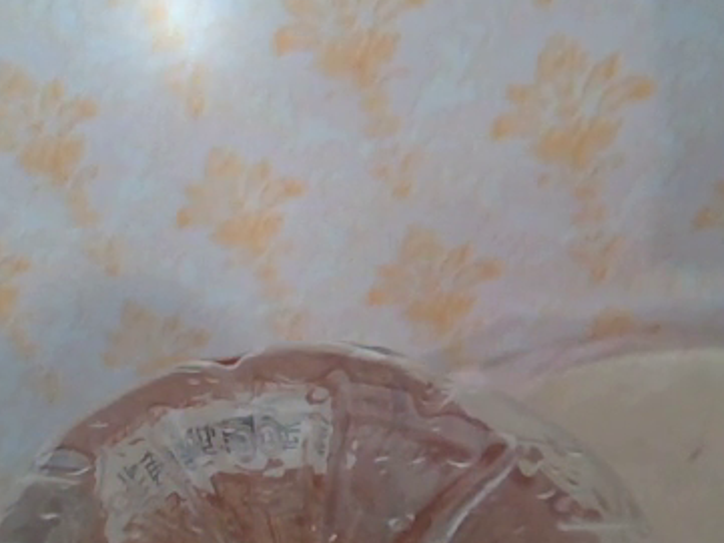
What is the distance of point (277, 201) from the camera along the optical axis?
1.131 ft

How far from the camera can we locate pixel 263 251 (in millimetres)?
357

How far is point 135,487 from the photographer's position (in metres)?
0.072

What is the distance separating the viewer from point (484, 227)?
34.2cm

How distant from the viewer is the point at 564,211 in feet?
1.101

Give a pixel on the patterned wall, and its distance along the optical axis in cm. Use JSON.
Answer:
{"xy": [273, 85], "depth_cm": 32.0}

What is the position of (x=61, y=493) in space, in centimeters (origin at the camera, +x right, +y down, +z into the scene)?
(-2.8, 2.1, 7.0)

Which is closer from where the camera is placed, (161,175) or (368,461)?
(368,461)

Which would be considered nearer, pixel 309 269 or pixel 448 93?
pixel 448 93

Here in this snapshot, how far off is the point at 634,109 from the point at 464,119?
0.214 feet

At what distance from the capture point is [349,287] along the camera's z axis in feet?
1.188

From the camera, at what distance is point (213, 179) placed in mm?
342

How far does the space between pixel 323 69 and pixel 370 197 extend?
0.058 m

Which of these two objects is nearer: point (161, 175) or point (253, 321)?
point (161, 175)

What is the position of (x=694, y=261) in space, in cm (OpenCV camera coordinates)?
(14.1, -0.4, 34.1)

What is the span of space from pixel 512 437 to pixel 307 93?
0.261 metres

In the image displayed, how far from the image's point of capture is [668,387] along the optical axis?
35.6cm

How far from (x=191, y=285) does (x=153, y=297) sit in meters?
0.021
